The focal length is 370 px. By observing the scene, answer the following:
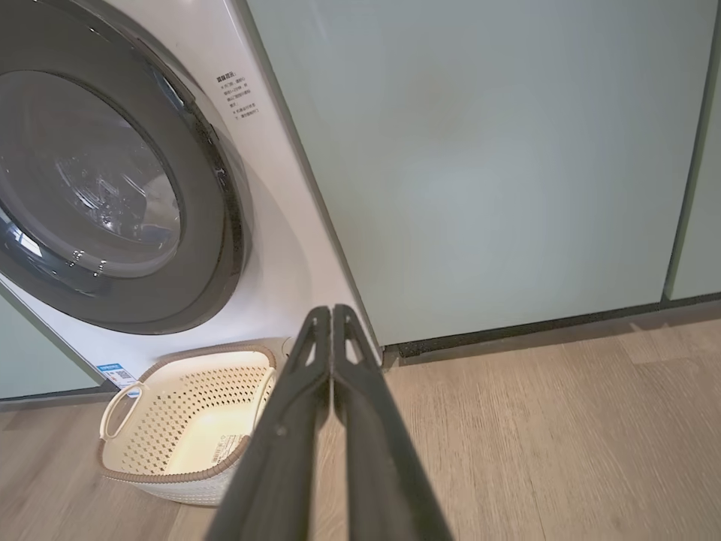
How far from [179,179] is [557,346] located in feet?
2.024

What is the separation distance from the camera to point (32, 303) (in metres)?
0.600

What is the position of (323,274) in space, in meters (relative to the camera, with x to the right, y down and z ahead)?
(-0.055, 0.006, 0.519)

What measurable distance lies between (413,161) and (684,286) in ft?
1.384

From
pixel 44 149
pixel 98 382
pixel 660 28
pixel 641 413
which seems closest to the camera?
pixel 660 28

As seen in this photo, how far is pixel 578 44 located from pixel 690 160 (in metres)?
0.197

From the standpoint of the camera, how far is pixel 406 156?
0.412 meters

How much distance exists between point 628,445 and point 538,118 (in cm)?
41.3

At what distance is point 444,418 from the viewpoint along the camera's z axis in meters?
0.568

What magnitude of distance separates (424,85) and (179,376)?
2.070 feet

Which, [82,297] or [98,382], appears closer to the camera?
[82,297]

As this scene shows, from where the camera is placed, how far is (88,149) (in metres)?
0.435

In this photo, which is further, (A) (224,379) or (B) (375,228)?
(A) (224,379)

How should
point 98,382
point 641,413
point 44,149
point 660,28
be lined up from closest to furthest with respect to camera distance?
point 660,28
point 44,149
point 641,413
point 98,382

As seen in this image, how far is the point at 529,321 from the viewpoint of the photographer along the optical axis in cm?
56.6

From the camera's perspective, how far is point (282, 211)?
0.458 meters

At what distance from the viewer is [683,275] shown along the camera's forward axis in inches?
19.84

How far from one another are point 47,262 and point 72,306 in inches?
3.08

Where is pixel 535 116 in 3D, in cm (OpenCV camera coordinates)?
(17.9, -15.9, 38.4)

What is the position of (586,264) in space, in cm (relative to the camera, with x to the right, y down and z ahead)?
(29.5, -0.8, 49.6)

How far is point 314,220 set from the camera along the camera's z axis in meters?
0.464

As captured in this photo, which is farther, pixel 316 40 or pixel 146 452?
pixel 146 452

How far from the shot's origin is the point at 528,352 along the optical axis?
0.624 metres
